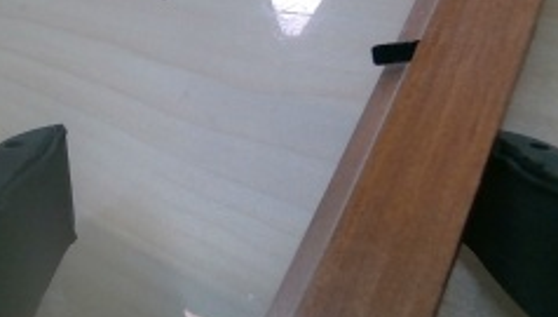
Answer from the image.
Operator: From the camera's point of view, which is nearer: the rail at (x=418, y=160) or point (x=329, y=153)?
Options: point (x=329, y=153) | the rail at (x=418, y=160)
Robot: the rail at (x=418, y=160)
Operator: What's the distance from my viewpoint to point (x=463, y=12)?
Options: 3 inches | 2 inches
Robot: 3 inches
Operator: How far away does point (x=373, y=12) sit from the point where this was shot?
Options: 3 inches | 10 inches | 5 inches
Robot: 5 inches
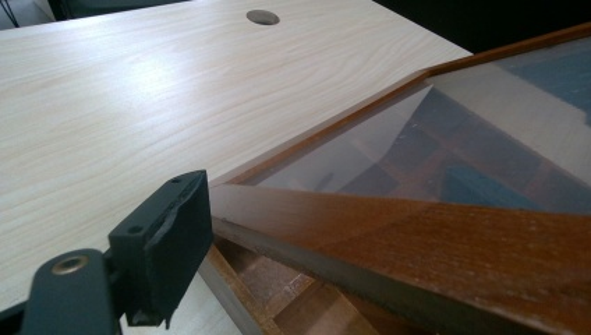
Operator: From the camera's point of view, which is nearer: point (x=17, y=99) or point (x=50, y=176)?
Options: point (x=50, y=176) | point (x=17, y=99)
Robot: point (x=50, y=176)
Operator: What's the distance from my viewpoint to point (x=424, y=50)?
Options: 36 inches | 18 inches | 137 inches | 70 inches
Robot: 18 inches
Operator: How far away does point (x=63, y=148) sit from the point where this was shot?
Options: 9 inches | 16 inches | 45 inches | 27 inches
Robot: 9 inches
